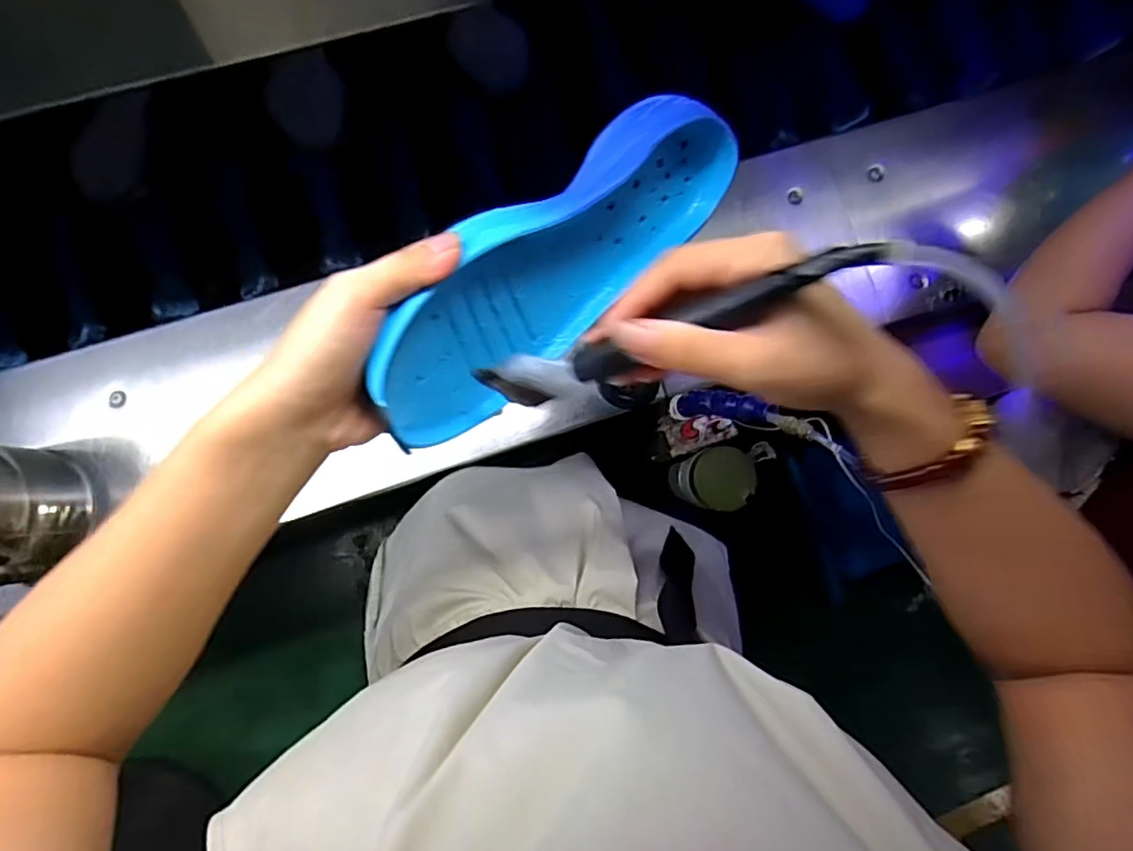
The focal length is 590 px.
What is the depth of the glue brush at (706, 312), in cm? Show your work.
Edges: (496, 390), (889, 254)
True size across the view ~ 17.3 cm
Size in pixels = sqrt((889 - 496)**2 + (390 - 254)**2) = 416 px
Depth = focal length * true size / size in pixels = 590 * 17.3 / 416 = 24.5 cm
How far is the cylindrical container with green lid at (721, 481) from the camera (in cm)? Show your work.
Edges: (669, 467), (774, 459)
True size across the view ~ 13.1 cm
Size in pixels = sqrt((774 - 669)**2 + (467 - 459)**2) = 105 px
Depth = focal length * true size / size in pixels = 590 * 13.1 / 105 = 73.6 cm
